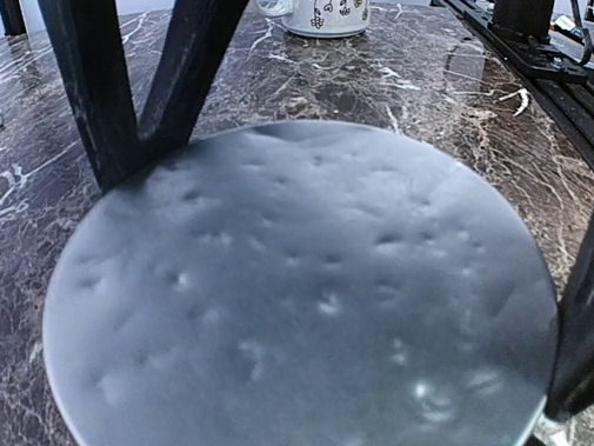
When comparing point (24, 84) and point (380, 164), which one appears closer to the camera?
point (380, 164)

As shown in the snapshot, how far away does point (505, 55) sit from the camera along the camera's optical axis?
31.9cm

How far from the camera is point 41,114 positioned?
0.850 ft

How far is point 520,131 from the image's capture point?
0.716 ft

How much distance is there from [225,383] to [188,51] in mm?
68

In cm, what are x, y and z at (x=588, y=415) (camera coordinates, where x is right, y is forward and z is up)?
(9.2, 9.5, -6.3)

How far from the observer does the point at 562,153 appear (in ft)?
0.66

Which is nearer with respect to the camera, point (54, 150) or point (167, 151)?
point (167, 151)

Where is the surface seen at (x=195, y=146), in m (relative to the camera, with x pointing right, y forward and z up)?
(-0.022, 0.084, 0.016)

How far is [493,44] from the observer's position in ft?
1.12

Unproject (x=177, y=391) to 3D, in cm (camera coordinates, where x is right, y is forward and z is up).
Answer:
(-1.6, 4.8, -2.2)

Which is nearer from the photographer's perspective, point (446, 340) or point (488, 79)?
point (446, 340)

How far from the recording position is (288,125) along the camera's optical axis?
0.09 meters

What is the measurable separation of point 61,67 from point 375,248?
0.211 feet

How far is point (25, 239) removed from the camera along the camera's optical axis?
0.16m

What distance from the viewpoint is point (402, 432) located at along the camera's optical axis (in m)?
0.04

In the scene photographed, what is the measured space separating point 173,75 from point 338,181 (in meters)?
0.04

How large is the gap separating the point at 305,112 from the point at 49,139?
16.9cm

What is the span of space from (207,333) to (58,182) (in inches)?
7.31

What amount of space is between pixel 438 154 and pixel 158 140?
0.06m

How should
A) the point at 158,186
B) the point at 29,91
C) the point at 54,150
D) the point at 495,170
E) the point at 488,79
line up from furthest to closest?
the point at 29,91 → the point at 488,79 → the point at 54,150 → the point at 495,170 → the point at 158,186

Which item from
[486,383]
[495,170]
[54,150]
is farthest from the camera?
[54,150]

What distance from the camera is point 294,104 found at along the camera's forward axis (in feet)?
0.80
